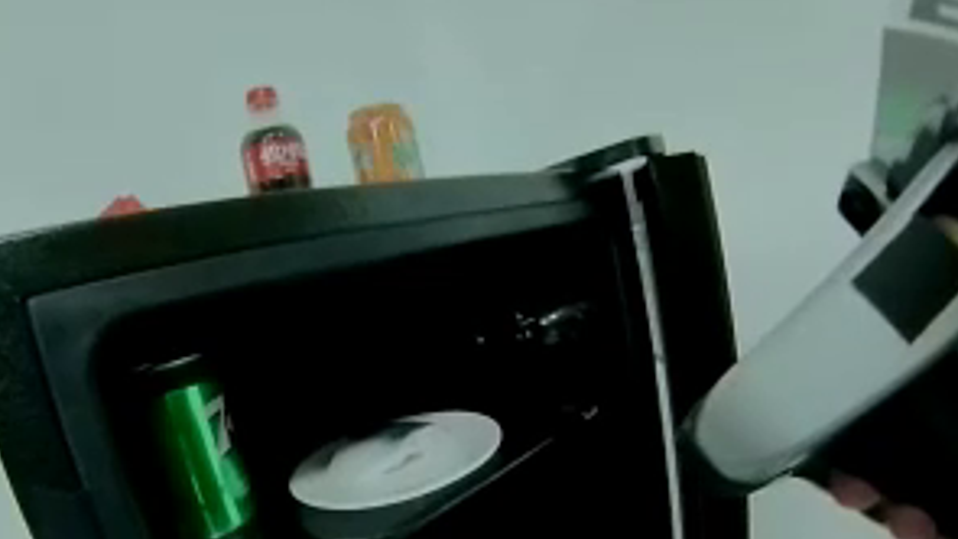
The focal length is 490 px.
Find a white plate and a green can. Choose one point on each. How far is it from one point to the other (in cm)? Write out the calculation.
White plate: pixel (414, 456), depth: about 32.6 cm
Green can: pixel (189, 420), depth: about 26.5 cm
Offset across the image: about 13.2 cm
Depth offset = 32.6 - 26.5 = 6.1 cm
Total distance = sqrt(offset across the image^2 + depth offset^2) = sqrt(13.2^2 + 6.1^2) = 14.5 cm
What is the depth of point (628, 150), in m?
0.299
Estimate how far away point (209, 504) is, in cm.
27.0
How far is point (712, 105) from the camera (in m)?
0.564
